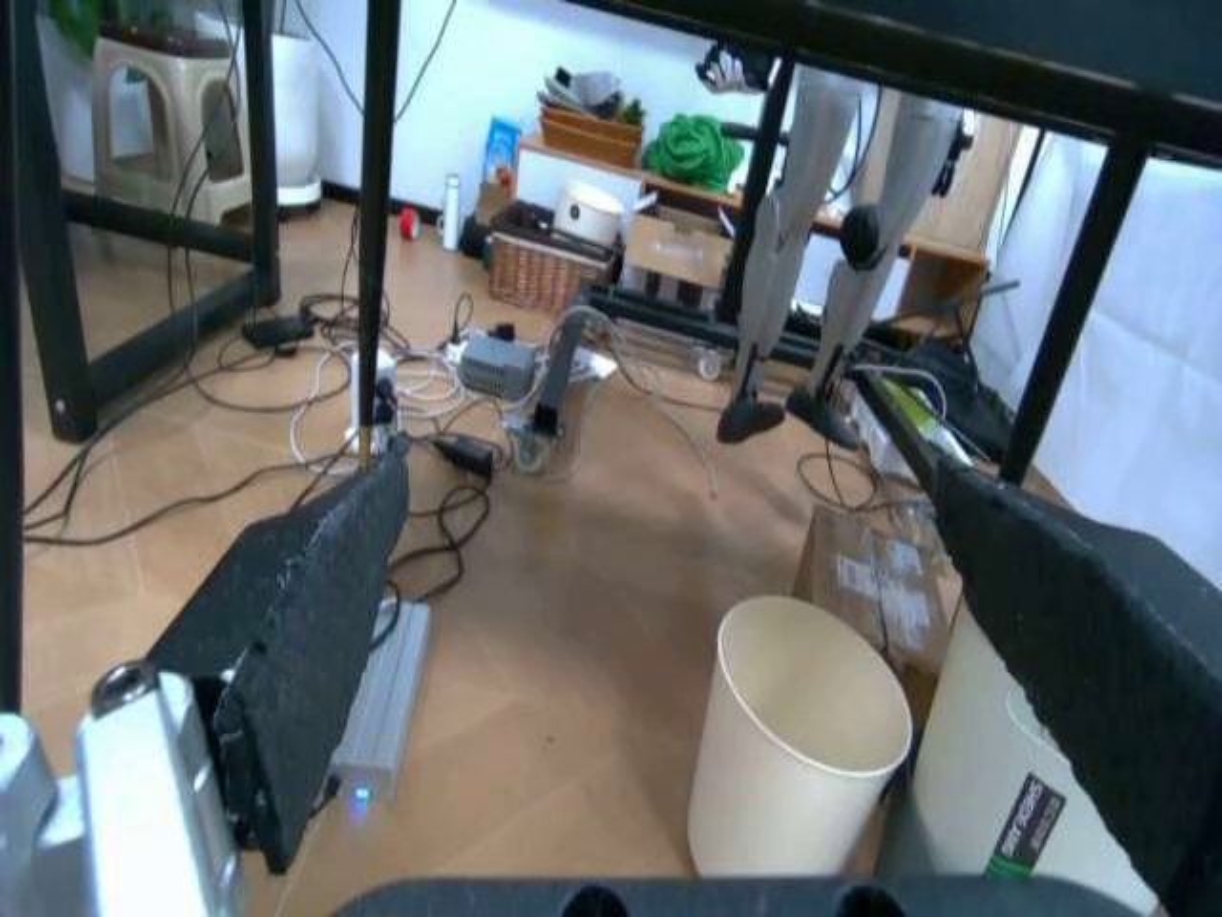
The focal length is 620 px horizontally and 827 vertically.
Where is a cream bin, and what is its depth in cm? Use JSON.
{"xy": [793, 755], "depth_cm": 62.8}
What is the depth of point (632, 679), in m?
1.03
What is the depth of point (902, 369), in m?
2.00
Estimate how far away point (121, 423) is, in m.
1.25
